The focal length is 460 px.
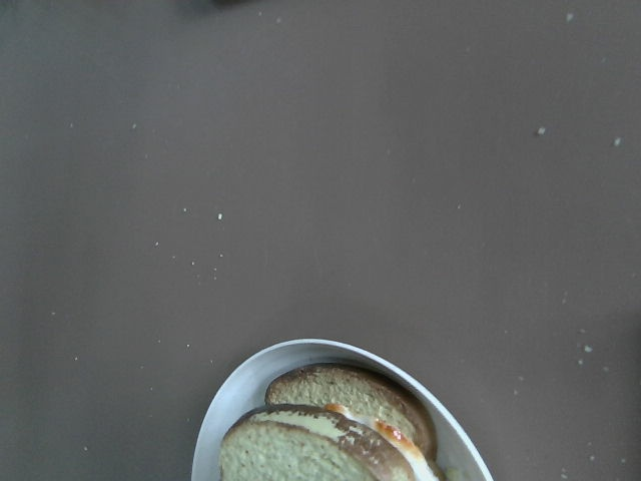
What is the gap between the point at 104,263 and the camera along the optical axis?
1.385ft

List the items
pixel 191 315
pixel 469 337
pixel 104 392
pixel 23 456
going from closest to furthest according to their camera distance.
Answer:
1. pixel 469 337
2. pixel 191 315
3. pixel 104 392
4. pixel 23 456

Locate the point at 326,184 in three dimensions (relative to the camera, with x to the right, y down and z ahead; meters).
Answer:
(0.003, -0.034, 0.294)

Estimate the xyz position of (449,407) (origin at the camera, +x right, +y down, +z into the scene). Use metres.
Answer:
(0.066, 0.087, 0.240)

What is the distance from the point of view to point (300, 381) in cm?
26.4

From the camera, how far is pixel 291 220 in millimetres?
306

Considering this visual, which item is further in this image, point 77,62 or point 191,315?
point 77,62

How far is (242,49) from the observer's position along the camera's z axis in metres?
0.35

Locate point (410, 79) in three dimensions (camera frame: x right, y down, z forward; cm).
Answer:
(5.1, -9.2, 26.8)

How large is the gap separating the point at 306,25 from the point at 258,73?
48 mm

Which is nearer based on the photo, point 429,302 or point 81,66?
point 429,302

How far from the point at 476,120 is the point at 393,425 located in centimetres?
16.2

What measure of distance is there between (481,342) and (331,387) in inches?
3.26

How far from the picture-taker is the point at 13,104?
560mm

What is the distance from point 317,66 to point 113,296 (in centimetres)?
26.6

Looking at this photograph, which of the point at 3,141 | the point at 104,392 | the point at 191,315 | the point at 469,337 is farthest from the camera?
the point at 3,141

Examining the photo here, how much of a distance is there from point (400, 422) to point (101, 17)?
0.47 meters

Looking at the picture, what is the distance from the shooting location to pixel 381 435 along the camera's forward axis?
0.20 m

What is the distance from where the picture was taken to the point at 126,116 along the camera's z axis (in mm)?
423

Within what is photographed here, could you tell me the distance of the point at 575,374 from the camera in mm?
210

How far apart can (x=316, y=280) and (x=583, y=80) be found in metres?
0.18

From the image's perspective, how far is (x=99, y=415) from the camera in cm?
40.8

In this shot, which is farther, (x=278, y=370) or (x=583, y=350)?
(x=278, y=370)
